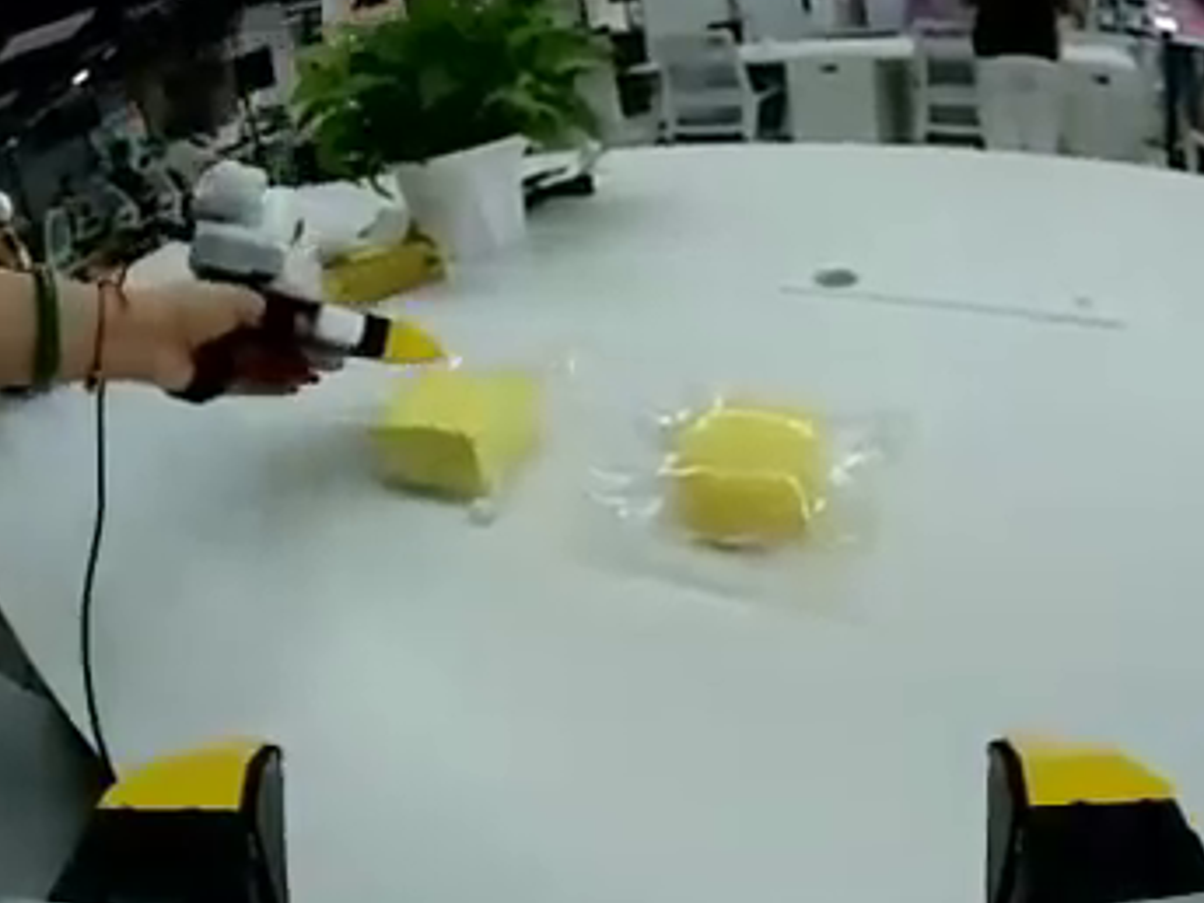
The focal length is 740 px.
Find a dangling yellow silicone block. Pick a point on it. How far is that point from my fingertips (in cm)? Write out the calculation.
Where the fingertips would meet: pixel (696, 731), depth ~ 12.8 cm
Dangling yellow silicone block: pixel (456, 432), depth ~ 40.6 cm
Ahead = object depth - fingertip depth = 40.6 - 12.8 = 27.8 cm
Right of the fingertips ~ -11.1 cm
Down from the fingertips ~ -5.4 cm
Distance = sqrt(ahead**2 + right**2 + down**2) = sqrt(27.8**2 + (-11.1)**2 + (-5.4)**2) = 30.4 cm
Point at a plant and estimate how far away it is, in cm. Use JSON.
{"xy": [477, 64], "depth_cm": 72.1}
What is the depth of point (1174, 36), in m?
2.205
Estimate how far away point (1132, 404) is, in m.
0.388
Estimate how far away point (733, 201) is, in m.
0.878
